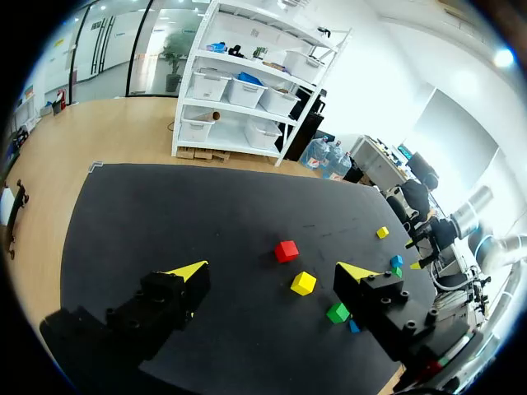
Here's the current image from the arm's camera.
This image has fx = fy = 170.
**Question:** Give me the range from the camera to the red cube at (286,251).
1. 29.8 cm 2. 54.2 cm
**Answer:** 1. 29.8 cm

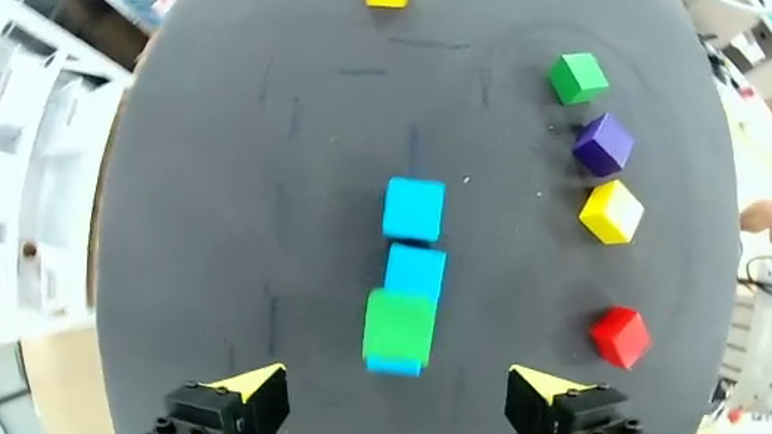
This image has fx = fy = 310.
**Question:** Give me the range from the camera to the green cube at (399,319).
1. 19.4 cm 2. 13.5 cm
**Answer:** 2. 13.5 cm

